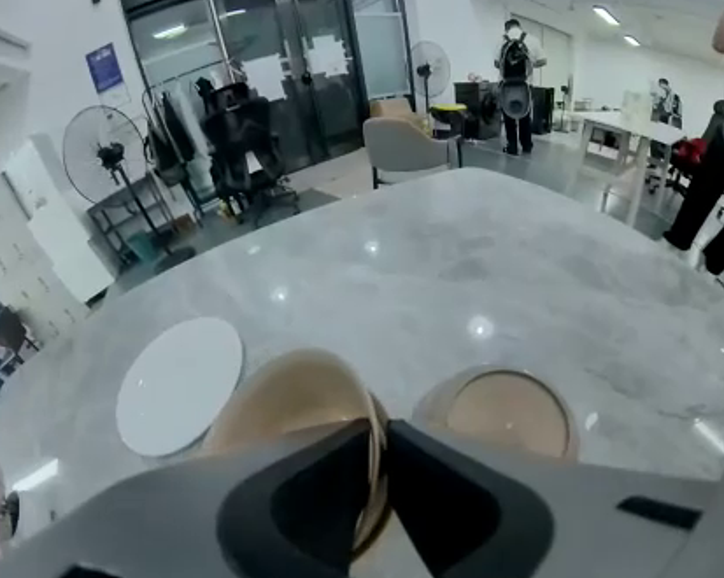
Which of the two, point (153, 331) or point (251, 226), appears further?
point (251, 226)

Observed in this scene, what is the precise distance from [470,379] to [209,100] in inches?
86.96

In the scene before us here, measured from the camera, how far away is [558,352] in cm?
18.4

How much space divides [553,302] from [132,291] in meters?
0.608

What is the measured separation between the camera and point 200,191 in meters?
2.797

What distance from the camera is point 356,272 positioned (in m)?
0.306

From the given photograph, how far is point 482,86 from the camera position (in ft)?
9.434

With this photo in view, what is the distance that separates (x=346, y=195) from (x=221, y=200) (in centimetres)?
126.6

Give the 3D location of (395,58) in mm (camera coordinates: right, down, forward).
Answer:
(428, -3204, 2977)

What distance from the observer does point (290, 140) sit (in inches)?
118.70

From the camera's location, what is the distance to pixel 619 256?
0.247m

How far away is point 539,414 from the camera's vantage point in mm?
114

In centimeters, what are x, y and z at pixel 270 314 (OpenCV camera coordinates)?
(-9.9, 2.7, 28.0)

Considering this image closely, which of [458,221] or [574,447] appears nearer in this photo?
[574,447]

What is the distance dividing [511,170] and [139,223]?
3.895 metres

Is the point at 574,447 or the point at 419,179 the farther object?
the point at 419,179

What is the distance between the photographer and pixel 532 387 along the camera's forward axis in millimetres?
126
